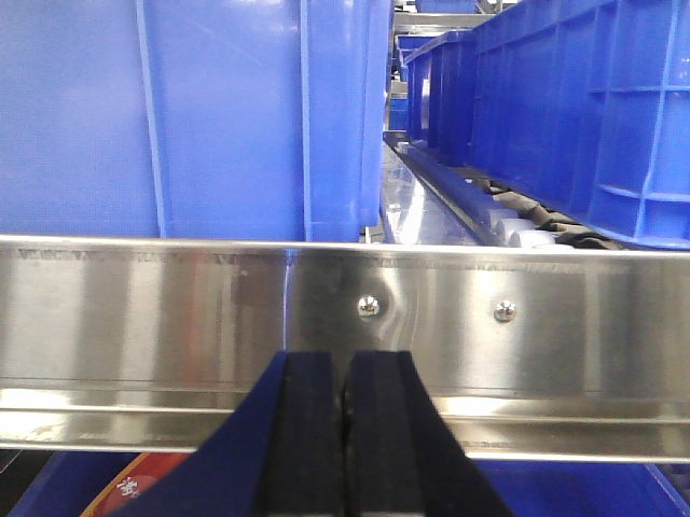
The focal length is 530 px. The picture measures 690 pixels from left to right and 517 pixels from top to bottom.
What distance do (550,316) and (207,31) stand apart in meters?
0.190

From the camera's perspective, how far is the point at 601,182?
0.301m

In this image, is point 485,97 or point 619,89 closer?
point 619,89

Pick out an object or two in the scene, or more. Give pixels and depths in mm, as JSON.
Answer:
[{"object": "shelf", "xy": [163, 312], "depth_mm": 253}]

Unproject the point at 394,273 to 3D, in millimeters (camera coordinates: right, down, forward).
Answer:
(28, 17, 237)

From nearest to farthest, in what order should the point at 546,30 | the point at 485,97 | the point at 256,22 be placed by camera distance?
1. the point at 256,22
2. the point at 546,30
3. the point at 485,97

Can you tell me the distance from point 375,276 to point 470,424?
0.080 metres

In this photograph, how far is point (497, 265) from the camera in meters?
0.218

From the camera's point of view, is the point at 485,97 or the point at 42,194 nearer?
the point at 42,194

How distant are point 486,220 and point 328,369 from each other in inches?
10.38

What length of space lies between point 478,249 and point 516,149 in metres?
0.264

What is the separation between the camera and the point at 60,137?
9.63 inches

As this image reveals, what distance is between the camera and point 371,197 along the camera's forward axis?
268 millimetres

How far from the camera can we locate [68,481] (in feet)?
2.192

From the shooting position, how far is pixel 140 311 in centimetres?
25.2

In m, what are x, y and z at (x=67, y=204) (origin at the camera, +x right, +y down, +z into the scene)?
(-0.118, -0.014, 0.241)

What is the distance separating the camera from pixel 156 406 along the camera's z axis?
24.0 cm

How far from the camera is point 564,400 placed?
24.4 cm
